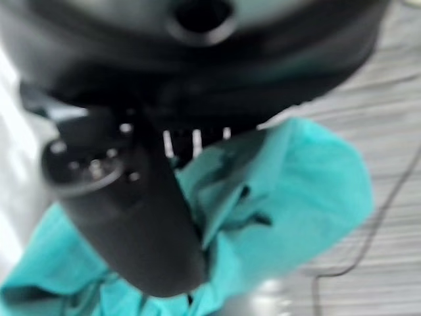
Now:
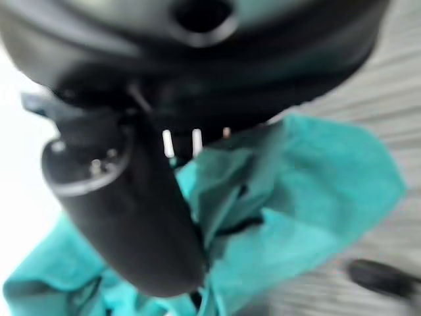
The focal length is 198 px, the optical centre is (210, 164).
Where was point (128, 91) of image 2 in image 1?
on the gripper
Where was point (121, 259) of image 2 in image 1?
on the gripper
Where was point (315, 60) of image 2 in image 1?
on the gripper
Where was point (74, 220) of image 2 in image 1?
on the gripper
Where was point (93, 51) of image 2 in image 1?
on the gripper
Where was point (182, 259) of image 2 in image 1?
on the gripper
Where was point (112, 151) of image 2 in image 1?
on the gripper
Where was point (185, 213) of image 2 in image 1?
on the gripper
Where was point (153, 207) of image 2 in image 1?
on the gripper
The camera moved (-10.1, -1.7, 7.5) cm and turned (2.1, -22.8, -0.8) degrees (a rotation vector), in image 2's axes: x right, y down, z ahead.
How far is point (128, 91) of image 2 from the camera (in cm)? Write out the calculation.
In image 1: it moves with the camera, so can't triangulate
Depth by eye ≈ 5.3 cm
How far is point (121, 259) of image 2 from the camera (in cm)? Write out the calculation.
In image 1: it moves with the camera, so can't triangulate
Depth by eye ≈ 7.0 cm
